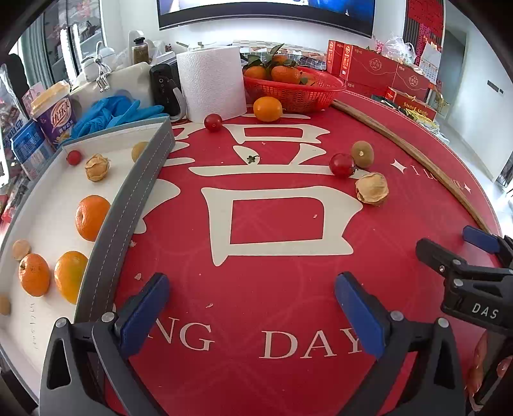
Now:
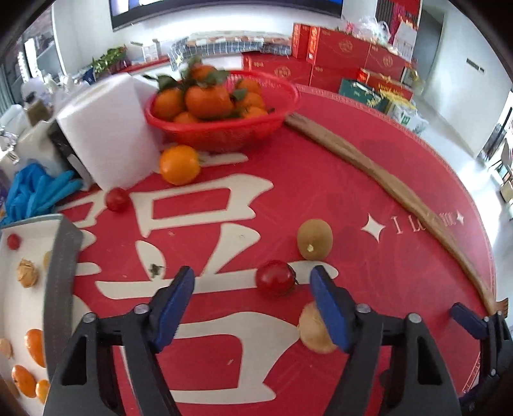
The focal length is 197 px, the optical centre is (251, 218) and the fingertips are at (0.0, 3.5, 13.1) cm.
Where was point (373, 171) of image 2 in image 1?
[395, 138]
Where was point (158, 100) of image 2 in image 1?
[248, 70]
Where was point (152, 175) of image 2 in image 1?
[240, 117]
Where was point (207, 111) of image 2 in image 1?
[287, 81]
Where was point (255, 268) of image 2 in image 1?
[325, 165]
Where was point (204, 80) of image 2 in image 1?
[283, 63]
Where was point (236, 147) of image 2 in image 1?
[302, 110]
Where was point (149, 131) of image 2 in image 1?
[244, 86]
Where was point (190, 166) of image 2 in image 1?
[277, 110]
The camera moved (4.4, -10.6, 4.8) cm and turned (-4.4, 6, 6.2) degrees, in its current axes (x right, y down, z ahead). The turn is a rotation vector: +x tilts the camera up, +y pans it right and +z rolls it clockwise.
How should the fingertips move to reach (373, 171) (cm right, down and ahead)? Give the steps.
In image 1: (395, 138)
Lens distortion: too large to triangulate
Depth ≈ 17.8 cm
Right of the camera ≈ 13.0 cm
Down from the camera ≈ -5.0 cm
Offset = (right, down, depth) - fingertips = (13.0, -5.0, 17.8) - (0.0, 3.5, 13.1) = (13.0, -8.5, 4.7) cm
If I closed now, would that point be between the fingertips? no
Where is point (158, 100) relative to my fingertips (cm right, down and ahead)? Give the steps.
In image 1: (248, 70)
Lens distortion: too large to triangulate
Depth ≈ 16.0 cm
Right of the camera ≈ -9.6 cm
Down from the camera ≈ -12.1 cm
Offset = (right, down, depth) - fingertips = (-9.6, -12.1, 16.0) - (0.0, 3.5, 13.1) = (-9.6, -15.6, 2.9) cm
If I closed now, would that point be between the fingertips? no
